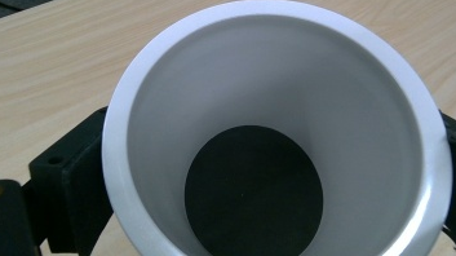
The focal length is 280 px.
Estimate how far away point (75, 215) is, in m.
0.062
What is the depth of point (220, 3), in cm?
24.0
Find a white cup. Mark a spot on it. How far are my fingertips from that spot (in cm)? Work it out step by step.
Where the fingertips would meet: at (265, 117), depth ≈ 11.2 cm
White cup: at (359, 127), depth ≈ 8.9 cm
Forward = object depth - fingertip depth = 8.9 - 11.2 = -2.3 cm
Right of the fingertips ≈ 2.8 cm
Down from the fingertips ≈ 0.2 cm
Distance = √(forward² + right² + down²) = √((-2.3)² + 2.8² + 0.2²) = 3.6 cm
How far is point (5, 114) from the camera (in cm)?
18.3
